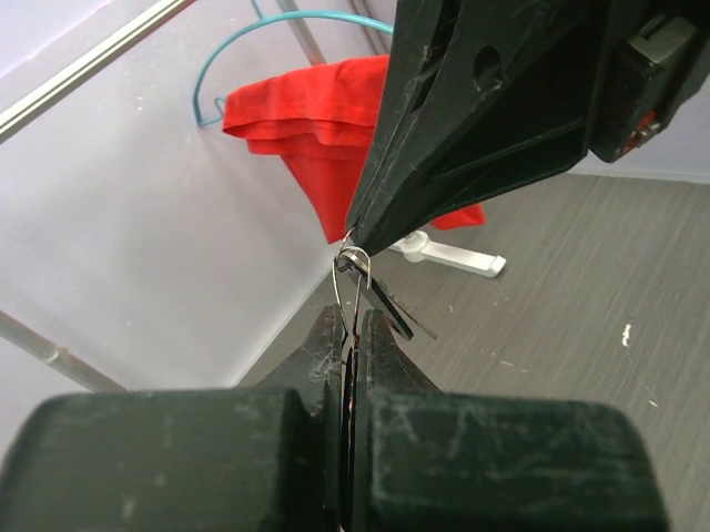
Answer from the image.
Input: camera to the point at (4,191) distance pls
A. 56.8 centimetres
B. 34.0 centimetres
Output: A
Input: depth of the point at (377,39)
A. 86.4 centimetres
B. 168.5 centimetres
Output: A
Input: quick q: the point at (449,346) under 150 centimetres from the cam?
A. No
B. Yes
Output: B
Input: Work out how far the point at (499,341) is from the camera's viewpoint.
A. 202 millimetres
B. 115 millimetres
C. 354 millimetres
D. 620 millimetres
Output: D
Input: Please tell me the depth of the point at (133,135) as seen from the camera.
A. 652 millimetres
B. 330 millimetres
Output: A
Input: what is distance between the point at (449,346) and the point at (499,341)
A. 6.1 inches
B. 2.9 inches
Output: B
